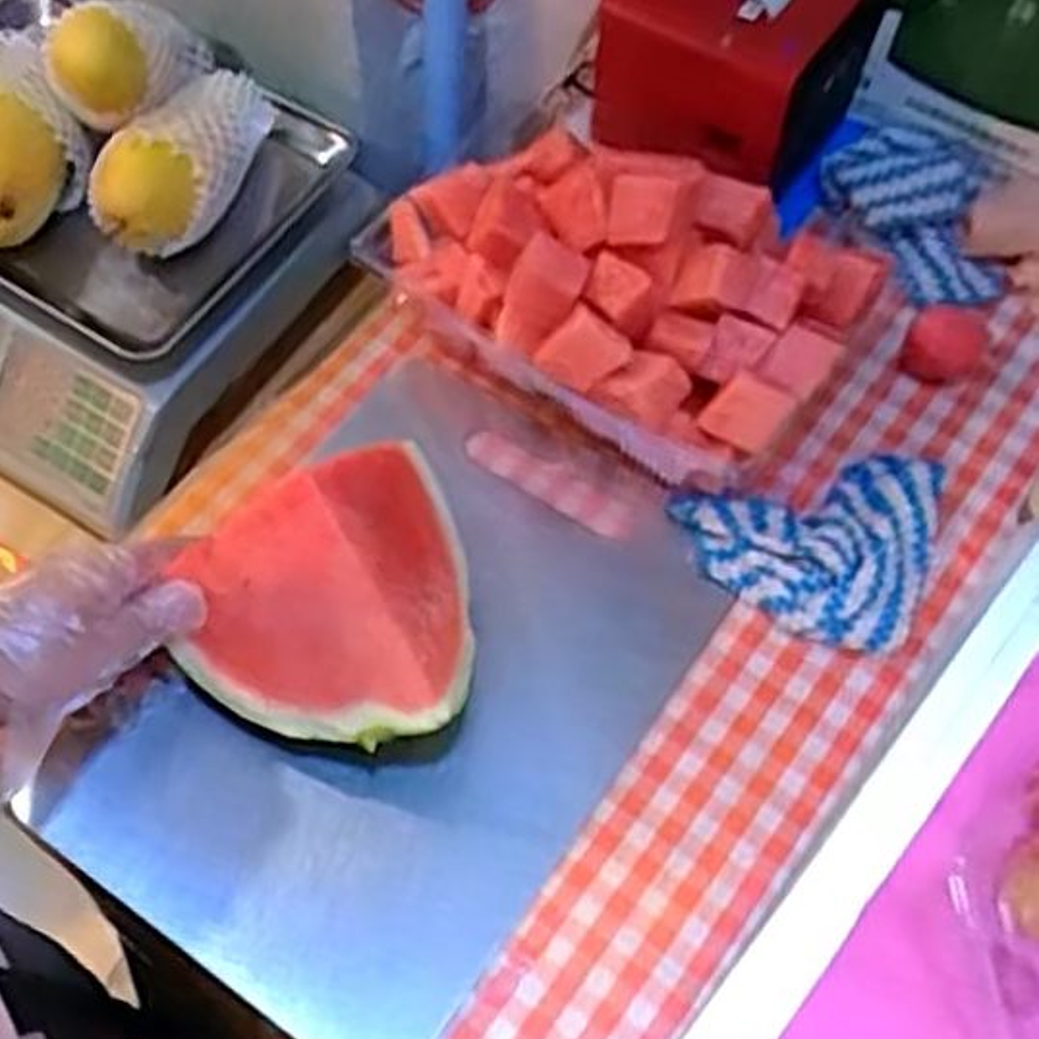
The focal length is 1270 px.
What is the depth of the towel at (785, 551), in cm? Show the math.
Opposite edges: (667, 515), (938, 515)
Actual span: about 13.9 cm
Span in pixels = 938 - 667 = 271 px
Depth = focal length * actual span / span in pixels = 1270 * 13.9 / 271 = 65.1 cm
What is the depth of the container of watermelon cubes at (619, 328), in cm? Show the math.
Opposite edges: (401, 194), (784, 430)
Actual span: about 23.8 cm
Span in pixels = sqrt((784 - 401)^2 + (430 - 194)^2) = 450 px
Depth = focal length * actual span / span in pixels = 1270 * 23.8 / 450 = 67.2 cm
